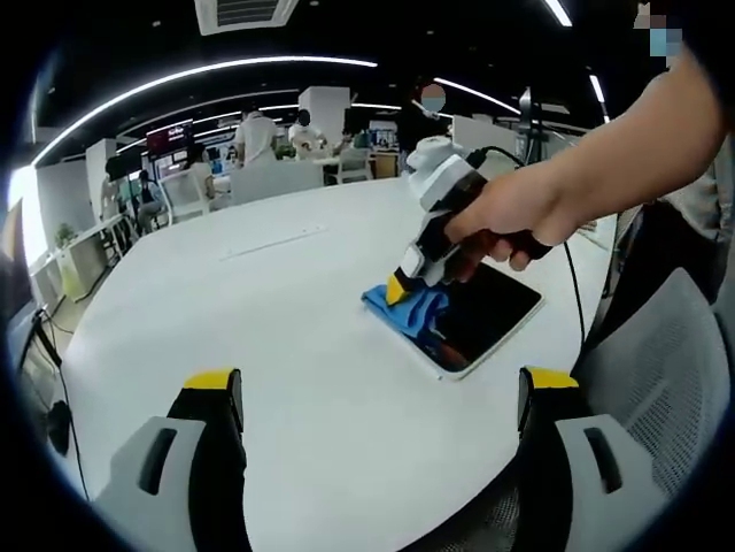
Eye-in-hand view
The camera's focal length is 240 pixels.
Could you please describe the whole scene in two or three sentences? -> A hand is holding a black and white gripper device with a yellow tip, which is pressing a blue cloth against a dark-screened, tablet-like object on a large white table. Two more yellow-tipped gripper jaws reach in from the bottom of the view. Behind the table is an open office with several people, chairs, desks and long ceiling lights.
Find the distance between point 302,361 and the camera. (Unit: m) -> 0.270
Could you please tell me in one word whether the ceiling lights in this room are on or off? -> On
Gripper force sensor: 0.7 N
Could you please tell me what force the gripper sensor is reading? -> It reads 0.7 N.
distance from camera to point 365,347 (m)? -> 0.288
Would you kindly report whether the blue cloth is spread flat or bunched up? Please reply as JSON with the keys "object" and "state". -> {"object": "blue cloth", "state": "bunched up"}
How far does the camera sit from the broad white round-edged table near 287,311 (m)? -> 0.352
